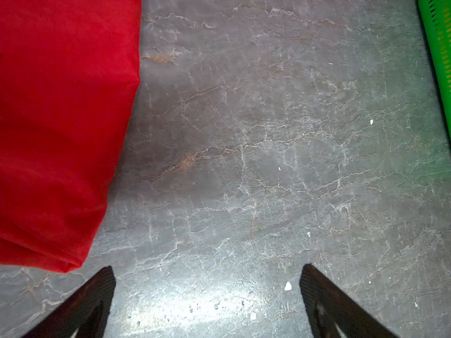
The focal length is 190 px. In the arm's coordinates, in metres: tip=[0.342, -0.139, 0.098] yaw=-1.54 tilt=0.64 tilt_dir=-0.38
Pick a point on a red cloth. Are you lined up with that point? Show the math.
Red cloth: at (35, 108)
Spot straight below the gripper: (177, 237)
Offset right in the picture ≈ -0.109 m
Offset up in the picture ≈ 0.096 m
Picture right, in the arm's axes = (cos(yaw), sin(yaw)) = (cos(-1.54), sin(-1.54)) = (0.031, -1.000)
Picture up, in the arm's axes = (-sin(yaw), cos(yaw)) = (1.000, 0.031)
Move = offset right * picture right + offset up * picture up = -0.109 * (0.031, -1.000) + 0.096 * (1.000, 0.031) = (0.093, 0.112) m
Target = tip + move = (0.342, -0.139) + (0.093, 0.112) = (0.435, -0.027) m
Distance to move = sqrt(0.093^2 + 0.112^2) = 0.146 m
Lined up (within 0.02 m)? 0.146 >= 0.02, so no
